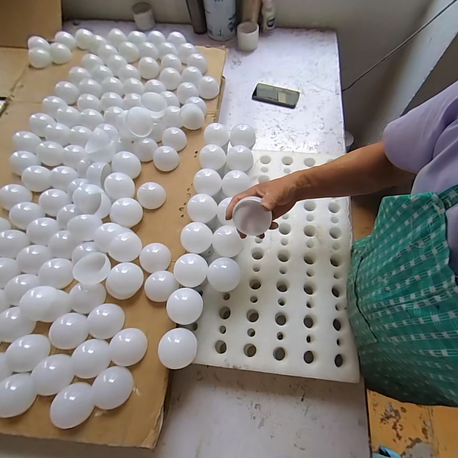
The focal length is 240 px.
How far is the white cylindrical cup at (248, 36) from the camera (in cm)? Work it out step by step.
Edges: (247, 21), (247, 52)
Actual size ≈ 12.7 cm
Size in the image = 52 − 21 = 31 px
Distance = focal length × actual size / size in the image = 240 × 12.7 / 31 = 98.3 cm
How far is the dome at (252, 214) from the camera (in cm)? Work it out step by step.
Edges: (252, 196), (252, 236)
Actual size ≈ 6.8 cm
Size in the image = 236 − 196 = 40 px
Distance = focal length × actual size / size in the image = 240 × 6.8 / 40 = 40.8 cm
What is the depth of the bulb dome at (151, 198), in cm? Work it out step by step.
Edges: (136, 195), (166, 195)
Actual size ≈ 7.2 cm
Size in the image = 166 − 136 = 30 px
Distance = focal length × actual size / size in the image = 240 × 7.2 / 30 = 57.6 cm
